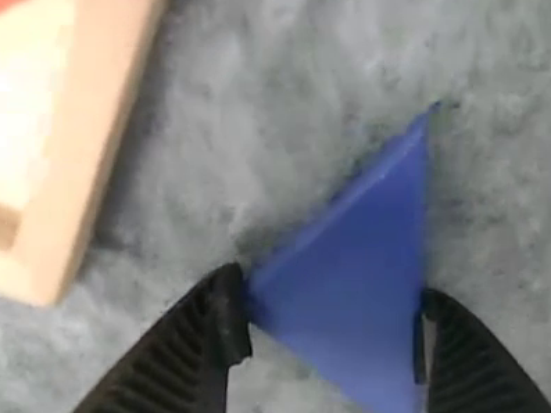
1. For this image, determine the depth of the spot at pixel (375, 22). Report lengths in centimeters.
about 10.0 cm
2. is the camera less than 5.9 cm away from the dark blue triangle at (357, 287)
no
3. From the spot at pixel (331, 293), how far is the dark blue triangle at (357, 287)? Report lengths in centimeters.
about 0.5 cm
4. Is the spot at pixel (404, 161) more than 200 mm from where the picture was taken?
no
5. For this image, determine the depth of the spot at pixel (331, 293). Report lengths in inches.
about 4.6 in
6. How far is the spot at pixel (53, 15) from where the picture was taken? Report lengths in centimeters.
about 10.2 cm
